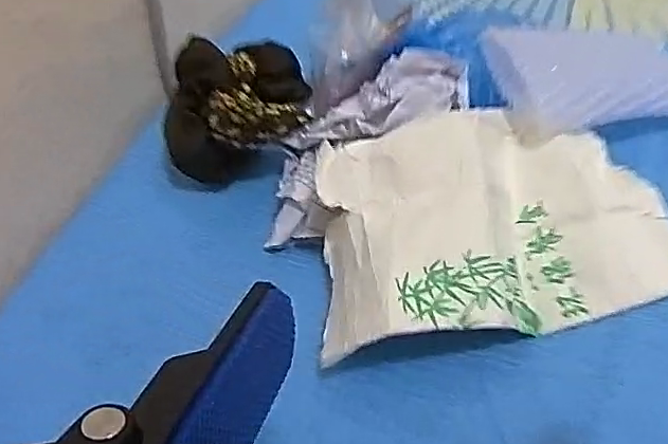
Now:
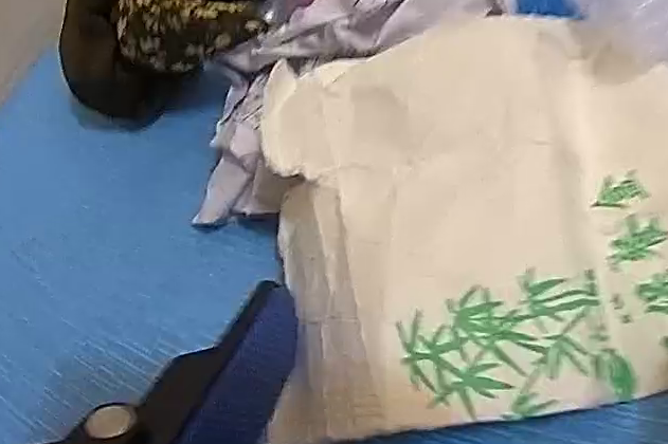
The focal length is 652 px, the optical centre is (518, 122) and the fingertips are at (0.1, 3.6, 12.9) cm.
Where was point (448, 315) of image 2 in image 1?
[424, 274]
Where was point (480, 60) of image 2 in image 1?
[444, 138]
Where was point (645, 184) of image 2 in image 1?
[546, 208]
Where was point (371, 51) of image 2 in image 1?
[379, 134]
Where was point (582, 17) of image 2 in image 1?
[511, 107]
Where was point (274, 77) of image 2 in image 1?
[322, 151]
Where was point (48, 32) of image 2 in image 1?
[142, 120]
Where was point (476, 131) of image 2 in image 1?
[442, 178]
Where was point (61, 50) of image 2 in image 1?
[166, 136]
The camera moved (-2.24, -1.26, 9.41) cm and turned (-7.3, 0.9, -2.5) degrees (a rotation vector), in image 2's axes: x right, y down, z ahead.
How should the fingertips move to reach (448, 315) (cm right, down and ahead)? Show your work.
In image 1: (424, 274)
Lens distortion: small
Without the rotation = (424, 274) rotated by (7.3, -0.9, 2.5) degrees = (411, 184)
Shift in y = 184 - 315 = -131 px
Pixels from centre = 184 - 122 = 62 px
Depth = (focal length * move down - pixels from centre * move ahead) / shift = (652 * (-1.26) - 62 * 9.41) / (-131) = (-821.52 - 583.42) / (-131) = -1404.94 / (-131) = 10.7 cm
Right of the camera = (x - centre x) * depth / focal length = (448 - 518) * 10.7 / 652 = -1.1 cm
Down from the camera = (y - centre y) * depth / focal length = (315 - 122) * 10.7 / 652 = 3.2 cm
Offset = (right, down, depth) - fingertips = (-1.1, 3.2, 10.7) - (0.1, 3.6, 12.9) = (-1.2, -0.4, -2.2) cm
Between the fingers? yes
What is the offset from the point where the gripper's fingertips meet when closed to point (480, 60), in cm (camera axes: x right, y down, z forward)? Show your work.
In image 1: (444, 138)
Lens distortion: small
Without the rotation = (444, 138) rotated by (7.3, -0.9, 2.5) degrees = (434, 51)
Shift in x = 434 - 480 = -46 px
Pixels from centre = 434 - 518 = -84 px
Depth = (focal length * move right - pixels from centre * move ahead) / shift = (652 * (-2.24) - (-84) * 9.41) / (-46) = (-1460.48 - (-790.44)) / (-46) = -670.04 / (-46) = 14.6 cm
Right of the camera = (x - centre x) * depth / focal length = (480 - 518) * 14.6 / 652 = -0.9 cm
Down from the camera = (y - centre y) * depth / focal length = (60 - 122) * 14.6 / 652 = -1.4 cm
Offset = (right, down, depth) - fingertips = (-0.9, -1.4, 14.6) - (0.1, 3.6, 12.9) = (-1.0, -5.0, 1.7) cm
Between the fingers? no
